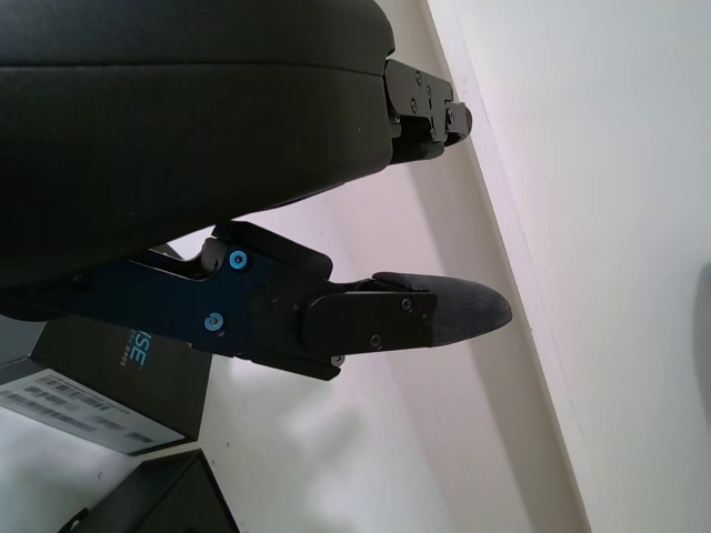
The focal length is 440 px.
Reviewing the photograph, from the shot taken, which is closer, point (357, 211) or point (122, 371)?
point (122, 371)

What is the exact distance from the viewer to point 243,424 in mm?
288

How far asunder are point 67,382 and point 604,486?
2.338 ft

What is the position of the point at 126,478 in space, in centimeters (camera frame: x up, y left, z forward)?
(-9.1, 9.7, 18.3)

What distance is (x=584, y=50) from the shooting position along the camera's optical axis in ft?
1.478

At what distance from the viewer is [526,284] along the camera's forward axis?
490 mm

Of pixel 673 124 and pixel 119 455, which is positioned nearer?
pixel 119 455

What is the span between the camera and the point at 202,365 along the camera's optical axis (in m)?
0.201

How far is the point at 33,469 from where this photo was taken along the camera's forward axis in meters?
0.157

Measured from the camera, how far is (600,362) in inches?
21.93

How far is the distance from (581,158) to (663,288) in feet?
0.637

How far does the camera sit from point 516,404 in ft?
1.912

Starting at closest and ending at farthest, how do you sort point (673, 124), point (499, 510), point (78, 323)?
point (78, 323) < point (673, 124) < point (499, 510)

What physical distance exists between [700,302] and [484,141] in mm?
343

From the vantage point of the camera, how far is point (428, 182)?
19.62 inches

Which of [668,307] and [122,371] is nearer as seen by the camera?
[122,371]

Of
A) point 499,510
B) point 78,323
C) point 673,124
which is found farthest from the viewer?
point 499,510

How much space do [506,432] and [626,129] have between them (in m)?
0.412

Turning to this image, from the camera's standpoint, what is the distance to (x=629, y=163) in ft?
1.582

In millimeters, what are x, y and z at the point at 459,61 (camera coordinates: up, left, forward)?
(198, -103, 426)

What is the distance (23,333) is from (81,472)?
0.237 ft

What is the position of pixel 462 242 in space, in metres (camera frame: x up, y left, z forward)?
(0.025, -0.128, 0.516)

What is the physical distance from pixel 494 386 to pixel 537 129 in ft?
1.079
